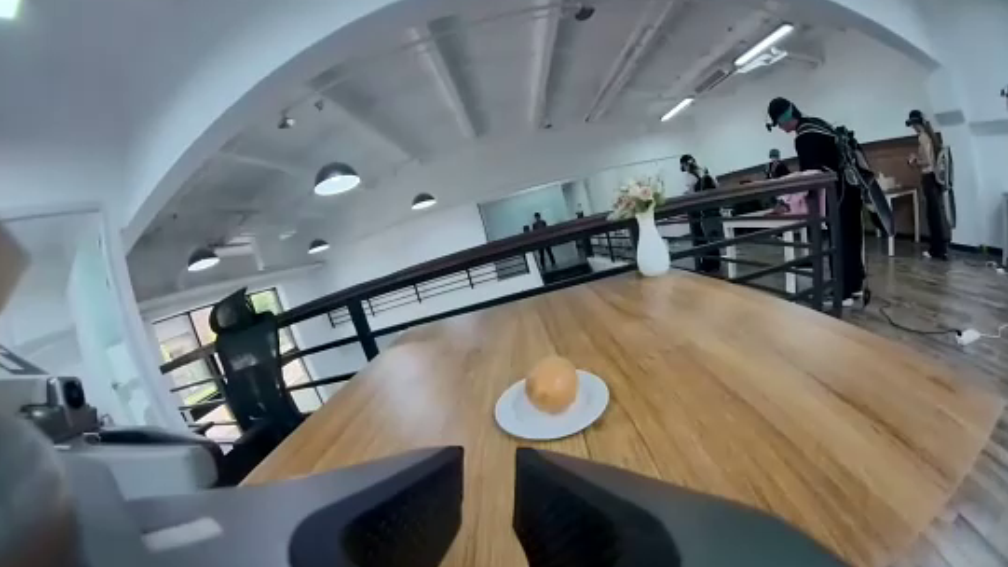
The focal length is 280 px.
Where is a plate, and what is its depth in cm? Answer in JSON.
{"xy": [513, 418], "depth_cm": 35.1}
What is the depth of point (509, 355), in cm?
56.9
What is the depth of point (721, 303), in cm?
48.8
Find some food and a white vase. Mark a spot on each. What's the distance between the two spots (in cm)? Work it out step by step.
Food: at (550, 383), depth ≈ 33.1 cm
White vase: at (653, 250), depth ≈ 78.9 cm
Offset in the image plane ≈ 51.0 cm
Depth offset = 78.9 − 33.1 = 45.8 cm
Total distance = √(offset in the image plane² + depth offset²) = √(51.0² + 45.8²) = 68.5 cm
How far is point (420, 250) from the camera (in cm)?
610.6
